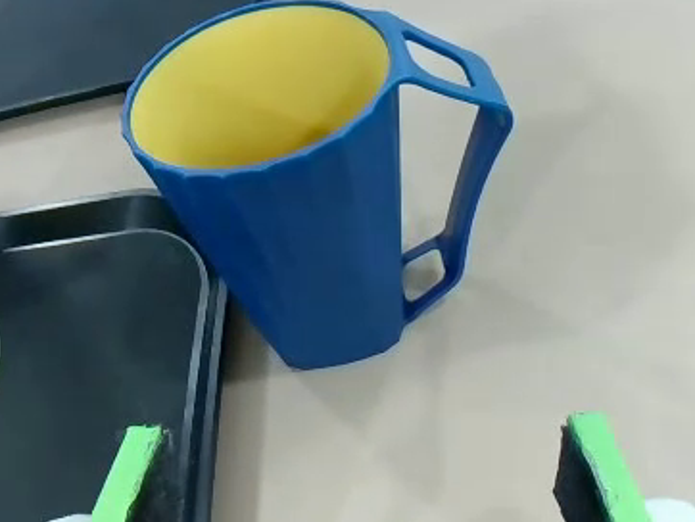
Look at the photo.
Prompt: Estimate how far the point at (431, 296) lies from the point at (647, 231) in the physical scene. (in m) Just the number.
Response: 0.099

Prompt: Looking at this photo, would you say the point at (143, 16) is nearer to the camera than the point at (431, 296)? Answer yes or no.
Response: no

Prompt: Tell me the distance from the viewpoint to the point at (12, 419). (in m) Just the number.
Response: 0.268

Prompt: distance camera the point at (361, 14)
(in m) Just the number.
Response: 0.194

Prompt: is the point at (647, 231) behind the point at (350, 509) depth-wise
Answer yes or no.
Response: yes

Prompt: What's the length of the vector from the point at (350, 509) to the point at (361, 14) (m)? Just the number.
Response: 0.160

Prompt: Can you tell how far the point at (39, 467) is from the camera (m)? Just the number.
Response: 0.251

